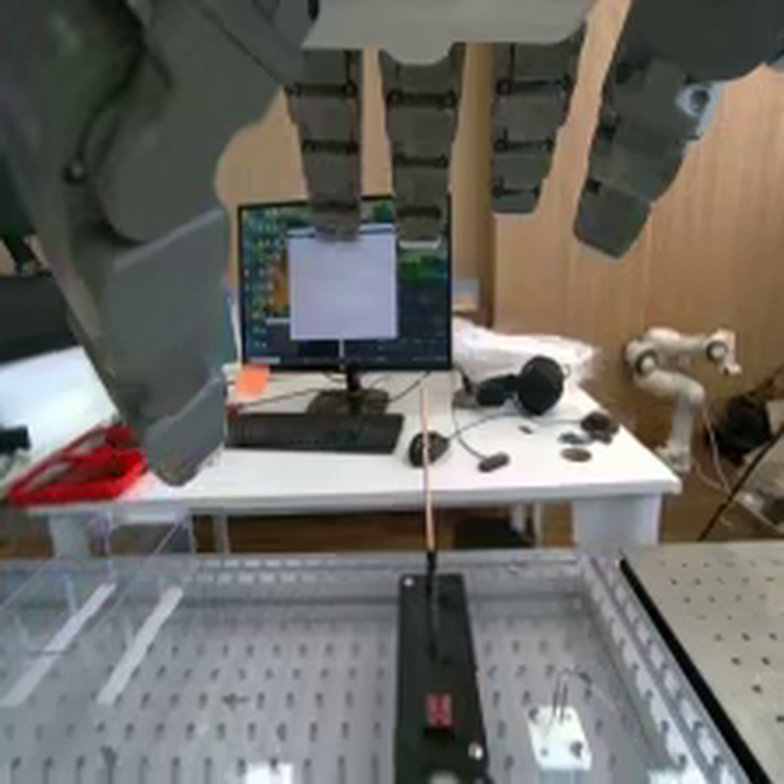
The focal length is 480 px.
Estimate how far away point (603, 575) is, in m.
0.521
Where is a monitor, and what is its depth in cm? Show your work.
Location: (309, 299)
Endpoints: (243, 285), (449, 285)
Span in pixels = 449 - 243 = 206 px
True span ~ 52.7 cm
Distance = focal length * true span / span in pixels = 480 * 52.7 / 206 = 122.8 cm
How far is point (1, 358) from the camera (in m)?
1.113
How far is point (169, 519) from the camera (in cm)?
55.0
